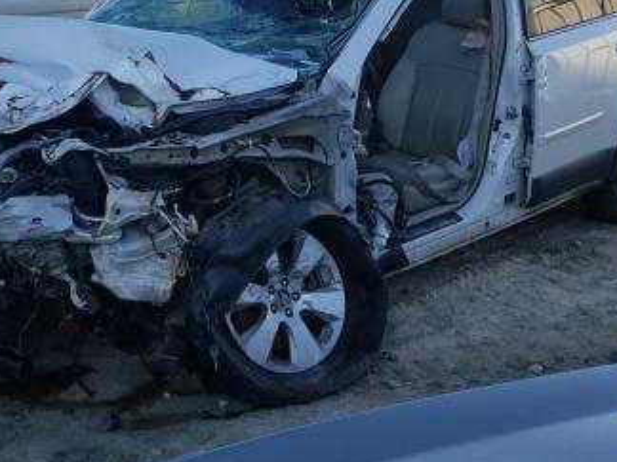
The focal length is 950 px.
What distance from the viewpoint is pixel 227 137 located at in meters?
3.40

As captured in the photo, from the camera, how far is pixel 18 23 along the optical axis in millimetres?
3934

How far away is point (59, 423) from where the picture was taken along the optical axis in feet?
11.8

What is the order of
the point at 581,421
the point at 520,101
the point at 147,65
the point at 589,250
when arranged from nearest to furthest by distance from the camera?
the point at 581,421
the point at 147,65
the point at 520,101
the point at 589,250

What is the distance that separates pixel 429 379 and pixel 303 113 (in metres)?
1.22

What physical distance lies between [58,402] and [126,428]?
0.36m

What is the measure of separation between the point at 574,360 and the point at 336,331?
43.2 inches

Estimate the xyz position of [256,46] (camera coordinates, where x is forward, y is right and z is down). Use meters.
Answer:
(4.22, -0.23, -0.83)

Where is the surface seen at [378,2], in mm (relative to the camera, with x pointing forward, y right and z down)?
(4174, 309, -1012)

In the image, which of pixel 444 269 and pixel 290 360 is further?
pixel 444 269

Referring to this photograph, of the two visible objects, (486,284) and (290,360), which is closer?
(290,360)

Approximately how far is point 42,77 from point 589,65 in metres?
2.94

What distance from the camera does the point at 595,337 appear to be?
4.41 metres

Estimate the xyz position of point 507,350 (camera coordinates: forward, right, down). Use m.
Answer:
(4.26, 0.87, 0.52)

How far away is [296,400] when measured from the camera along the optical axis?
11.9 feet

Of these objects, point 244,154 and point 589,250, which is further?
point 589,250

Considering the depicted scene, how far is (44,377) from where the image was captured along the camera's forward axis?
386 centimetres

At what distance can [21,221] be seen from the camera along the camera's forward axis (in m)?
3.08

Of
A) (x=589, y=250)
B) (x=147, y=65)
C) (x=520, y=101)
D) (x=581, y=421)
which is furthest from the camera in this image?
(x=589, y=250)

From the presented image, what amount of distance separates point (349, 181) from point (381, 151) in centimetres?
120

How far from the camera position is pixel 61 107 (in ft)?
10.6

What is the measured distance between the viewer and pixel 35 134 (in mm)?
3302

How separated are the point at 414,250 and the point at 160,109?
1.45m
